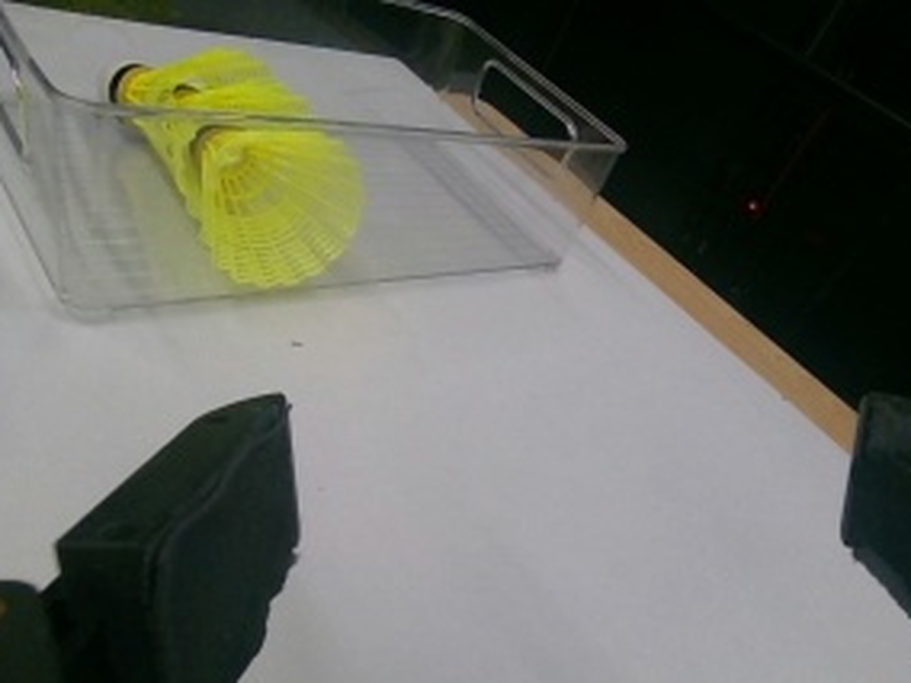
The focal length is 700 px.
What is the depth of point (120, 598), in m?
0.06
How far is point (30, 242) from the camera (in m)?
0.25
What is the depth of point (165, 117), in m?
0.20
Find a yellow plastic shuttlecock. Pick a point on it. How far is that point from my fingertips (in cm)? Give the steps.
Where the fingertips would meet: at (564, 425), depth: about 11.2 cm
Yellow plastic shuttlecock: at (267, 177), depth: about 24.0 cm
Forward = object depth - fingertip depth = 24.0 - 11.2 = 12.8 cm
Right of the fingertips: about -9.2 cm
Down from the fingertips: about -7.8 cm
Total distance = sqrt(forward^2 + right^2 + down^2) = sqrt(12.8^2 + (-9.2)^2 + (-7.8)^2) = 17.6 cm
